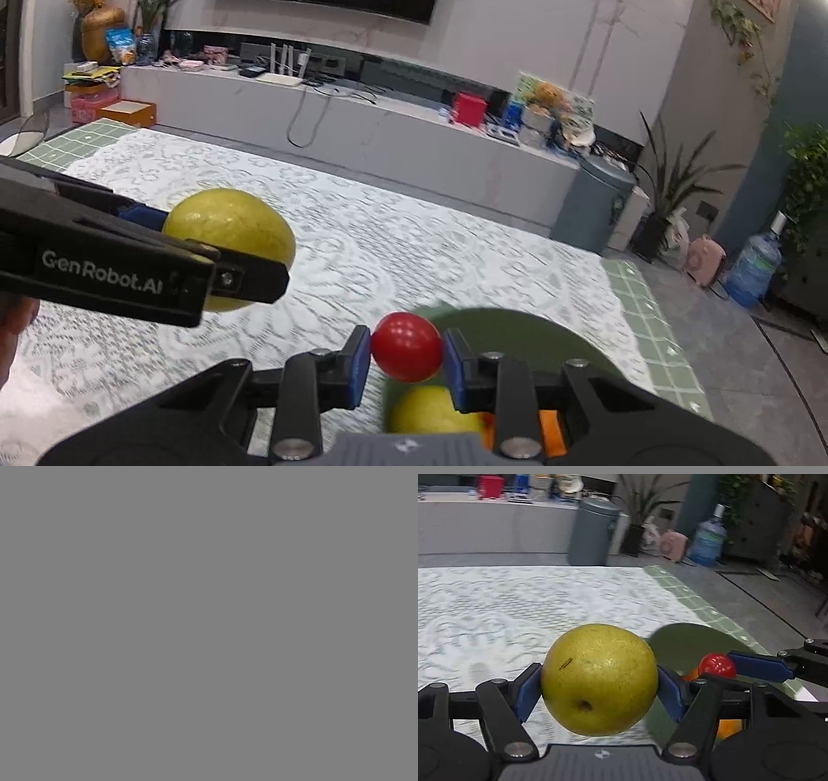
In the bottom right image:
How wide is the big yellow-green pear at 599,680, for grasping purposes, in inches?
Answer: 2.2 inches
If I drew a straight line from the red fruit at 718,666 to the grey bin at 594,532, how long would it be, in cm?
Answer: 142.4 centimetres
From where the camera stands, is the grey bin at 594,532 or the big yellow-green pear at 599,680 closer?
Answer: The big yellow-green pear
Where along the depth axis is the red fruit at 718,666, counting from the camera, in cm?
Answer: 18.3 centimetres
